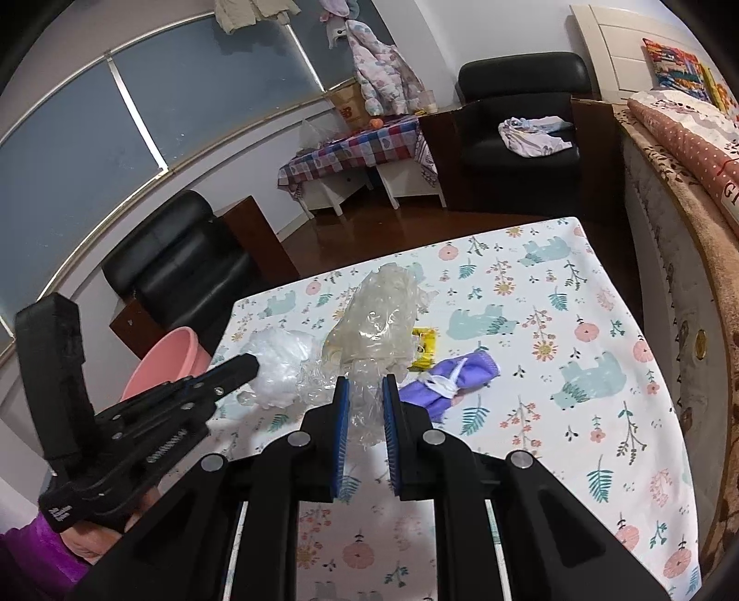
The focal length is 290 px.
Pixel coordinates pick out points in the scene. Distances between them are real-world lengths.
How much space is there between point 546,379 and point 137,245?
1891 mm

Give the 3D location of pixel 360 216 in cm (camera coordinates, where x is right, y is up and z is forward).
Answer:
(-4.3, 67.3, 189.6)

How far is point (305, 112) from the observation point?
6.493ft

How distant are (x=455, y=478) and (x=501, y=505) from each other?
0.018 m

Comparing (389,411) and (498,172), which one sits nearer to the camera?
(389,411)

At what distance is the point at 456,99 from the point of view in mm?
1384

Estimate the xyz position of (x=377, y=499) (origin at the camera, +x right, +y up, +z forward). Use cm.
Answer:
(0.7, -12.9, 16.8)

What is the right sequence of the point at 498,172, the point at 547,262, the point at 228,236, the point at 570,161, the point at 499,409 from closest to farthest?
1. the point at 499,409
2. the point at 547,262
3. the point at 570,161
4. the point at 498,172
5. the point at 228,236

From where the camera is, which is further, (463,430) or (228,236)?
(228,236)

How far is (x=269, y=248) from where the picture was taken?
132.9 centimetres

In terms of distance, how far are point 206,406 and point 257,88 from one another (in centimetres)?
250.7

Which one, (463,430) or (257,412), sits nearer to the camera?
(463,430)

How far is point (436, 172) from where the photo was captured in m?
1.276

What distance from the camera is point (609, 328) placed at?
0.172 m

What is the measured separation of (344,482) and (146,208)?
195.9cm

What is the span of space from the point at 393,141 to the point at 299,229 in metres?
1.167

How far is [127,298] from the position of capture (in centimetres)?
101.7

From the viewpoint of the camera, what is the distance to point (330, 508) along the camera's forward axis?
17.3 cm

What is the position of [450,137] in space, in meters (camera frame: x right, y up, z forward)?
(0.382, 0.809, 1.087)

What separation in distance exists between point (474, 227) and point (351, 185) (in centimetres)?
121.0

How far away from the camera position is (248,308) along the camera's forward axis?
0.426 meters

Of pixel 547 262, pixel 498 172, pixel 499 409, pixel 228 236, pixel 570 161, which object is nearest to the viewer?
pixel 499 409

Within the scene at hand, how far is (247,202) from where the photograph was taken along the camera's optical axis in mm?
1183
